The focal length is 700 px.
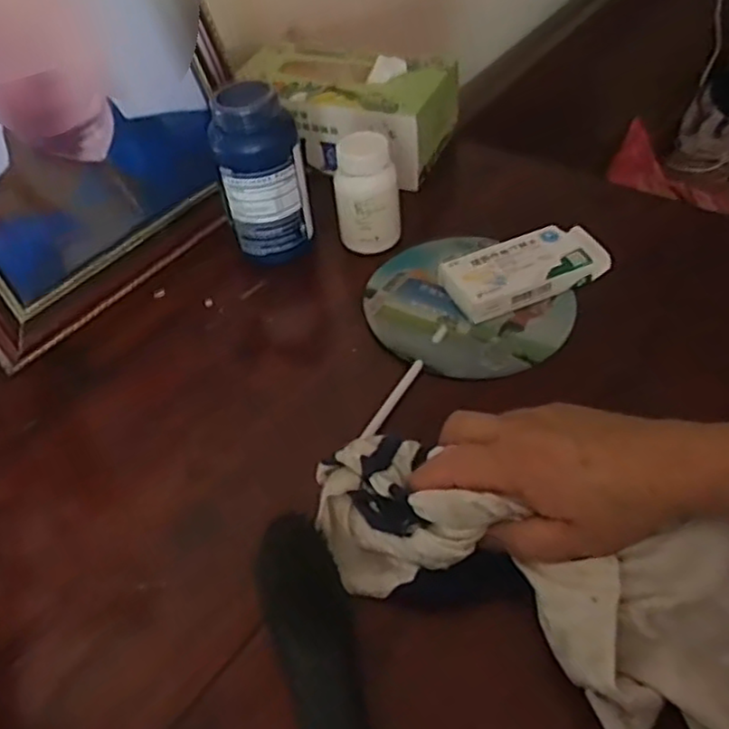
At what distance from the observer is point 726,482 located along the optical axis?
13.66 inches

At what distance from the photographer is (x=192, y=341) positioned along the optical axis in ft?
1.950

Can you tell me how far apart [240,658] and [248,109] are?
1.279 ft

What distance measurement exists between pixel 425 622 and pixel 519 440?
116 millimetres

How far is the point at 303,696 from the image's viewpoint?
37.1 centimetres

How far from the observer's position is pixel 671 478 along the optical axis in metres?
0.354

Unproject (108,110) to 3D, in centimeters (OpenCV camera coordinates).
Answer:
(-21.9, -21.7, 57.8)

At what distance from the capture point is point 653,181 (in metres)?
1.675

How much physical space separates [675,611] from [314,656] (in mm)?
188

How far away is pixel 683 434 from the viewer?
1.205 ft

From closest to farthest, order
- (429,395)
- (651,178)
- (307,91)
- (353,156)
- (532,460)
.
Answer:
(532,460) → (429,395) → (353,156) → (307,91) → (651,178)

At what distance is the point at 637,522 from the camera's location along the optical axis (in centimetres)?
36.7

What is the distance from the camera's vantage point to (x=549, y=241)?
585 millimetres

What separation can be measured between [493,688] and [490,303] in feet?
0.907

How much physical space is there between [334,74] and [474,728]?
0.610 meters

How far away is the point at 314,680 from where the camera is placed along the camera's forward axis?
1.236ft

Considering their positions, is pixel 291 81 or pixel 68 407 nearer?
pixel 68 407

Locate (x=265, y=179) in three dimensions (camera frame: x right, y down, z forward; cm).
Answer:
(-8.1, -15.1, 56.0)

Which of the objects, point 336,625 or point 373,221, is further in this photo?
point 373,221

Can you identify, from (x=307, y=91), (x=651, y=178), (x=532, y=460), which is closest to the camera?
(x=532, y=460)

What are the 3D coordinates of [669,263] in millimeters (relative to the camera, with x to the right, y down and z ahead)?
(289, -96, 667)

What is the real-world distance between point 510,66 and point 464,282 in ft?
3.919
